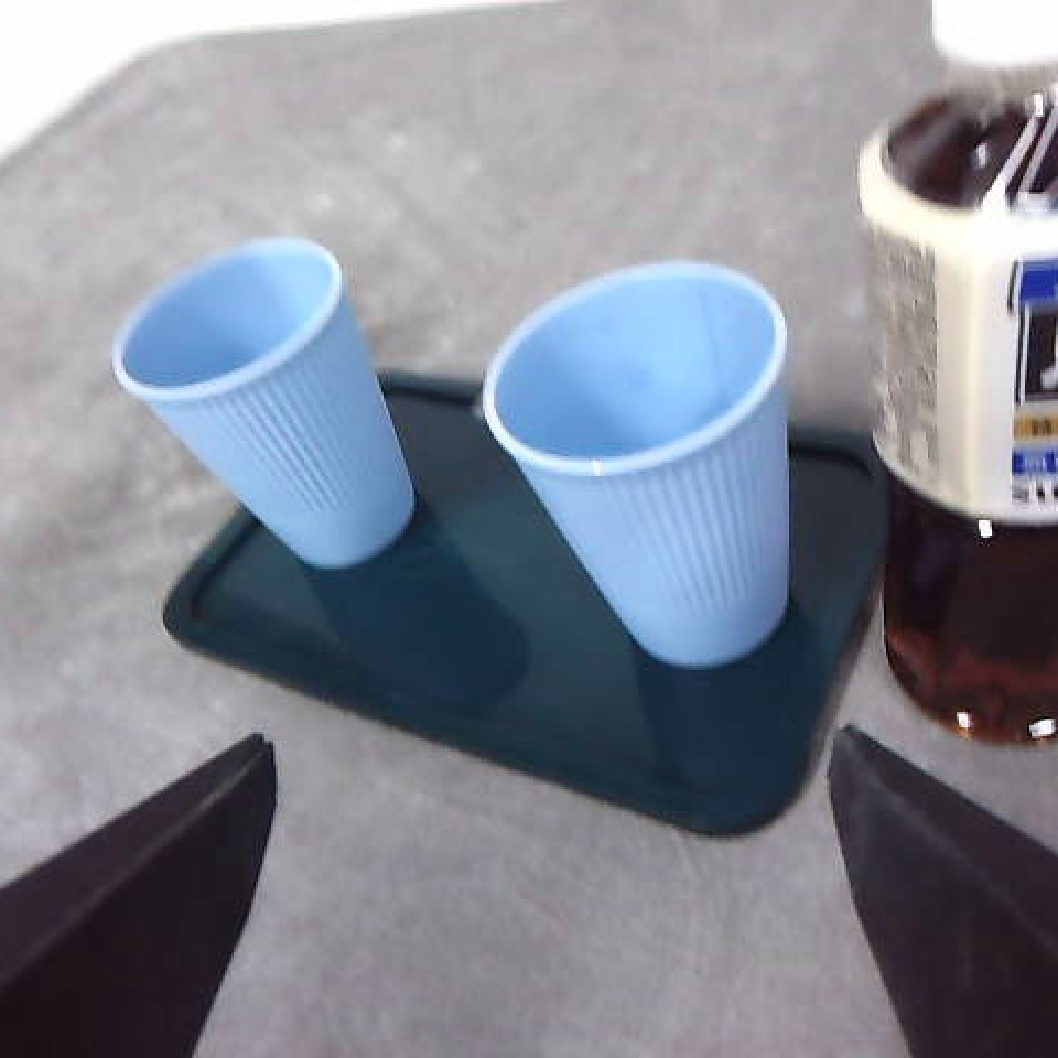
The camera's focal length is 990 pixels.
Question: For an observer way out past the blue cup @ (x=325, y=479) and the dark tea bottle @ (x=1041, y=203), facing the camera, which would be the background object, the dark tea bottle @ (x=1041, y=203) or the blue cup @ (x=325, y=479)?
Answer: the dark tea bottle

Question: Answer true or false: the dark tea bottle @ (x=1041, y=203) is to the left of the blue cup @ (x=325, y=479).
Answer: false

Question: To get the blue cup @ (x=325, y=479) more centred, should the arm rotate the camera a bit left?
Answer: yes

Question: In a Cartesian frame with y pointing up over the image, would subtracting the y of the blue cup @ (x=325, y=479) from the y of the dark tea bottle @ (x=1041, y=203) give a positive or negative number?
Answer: positive

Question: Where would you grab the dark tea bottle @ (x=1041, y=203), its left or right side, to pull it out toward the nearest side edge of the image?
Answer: right

